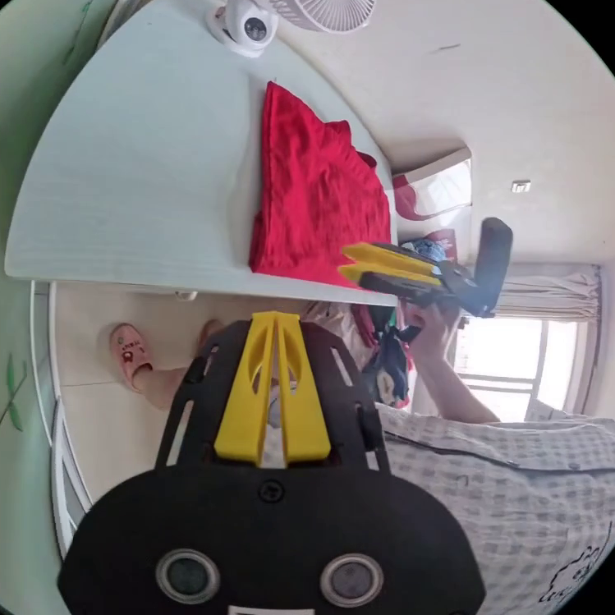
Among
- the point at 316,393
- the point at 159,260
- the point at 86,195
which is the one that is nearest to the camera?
the point at 316,393

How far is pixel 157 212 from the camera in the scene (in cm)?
18.0

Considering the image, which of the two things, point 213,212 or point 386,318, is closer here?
point 213,212

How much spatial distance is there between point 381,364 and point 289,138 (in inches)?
43.42

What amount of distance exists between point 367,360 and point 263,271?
1.01 meters

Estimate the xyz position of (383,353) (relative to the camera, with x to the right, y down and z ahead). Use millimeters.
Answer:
(399, 236, 1172)

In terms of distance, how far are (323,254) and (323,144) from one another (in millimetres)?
218

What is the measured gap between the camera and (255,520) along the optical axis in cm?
3.8

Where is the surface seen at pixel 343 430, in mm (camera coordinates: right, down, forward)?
(12, 39, 68)

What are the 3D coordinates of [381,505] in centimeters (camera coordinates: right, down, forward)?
(2.0, 4.8, 4.3)

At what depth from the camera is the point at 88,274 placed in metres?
0.13

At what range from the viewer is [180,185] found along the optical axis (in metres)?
0.20

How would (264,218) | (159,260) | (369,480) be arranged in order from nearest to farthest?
1. (369,480)
2. (159,260)
3. (264,218)

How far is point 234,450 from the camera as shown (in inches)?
2.27

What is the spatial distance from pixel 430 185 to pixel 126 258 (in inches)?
38.96

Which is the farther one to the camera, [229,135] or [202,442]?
[229,135]

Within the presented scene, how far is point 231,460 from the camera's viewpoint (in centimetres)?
5.7

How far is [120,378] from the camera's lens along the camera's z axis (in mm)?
575

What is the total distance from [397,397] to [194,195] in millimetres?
1304

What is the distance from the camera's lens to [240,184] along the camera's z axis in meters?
0.26

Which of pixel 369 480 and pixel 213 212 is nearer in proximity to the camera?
pixel 369 480

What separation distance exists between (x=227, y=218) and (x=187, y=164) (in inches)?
3.05

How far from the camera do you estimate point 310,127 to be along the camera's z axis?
336 mm
